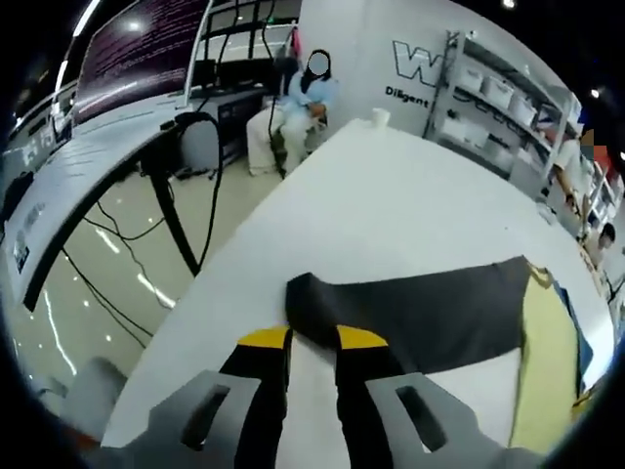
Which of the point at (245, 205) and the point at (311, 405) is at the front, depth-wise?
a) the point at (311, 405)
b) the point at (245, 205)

a

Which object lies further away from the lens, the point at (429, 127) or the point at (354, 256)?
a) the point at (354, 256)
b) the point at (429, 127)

b

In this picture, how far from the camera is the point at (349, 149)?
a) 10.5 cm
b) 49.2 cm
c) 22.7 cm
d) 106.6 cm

b

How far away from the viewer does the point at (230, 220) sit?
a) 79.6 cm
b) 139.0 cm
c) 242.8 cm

b

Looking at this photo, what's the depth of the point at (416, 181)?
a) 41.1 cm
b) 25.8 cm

a

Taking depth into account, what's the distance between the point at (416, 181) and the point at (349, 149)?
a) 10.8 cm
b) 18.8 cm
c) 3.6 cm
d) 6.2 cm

b

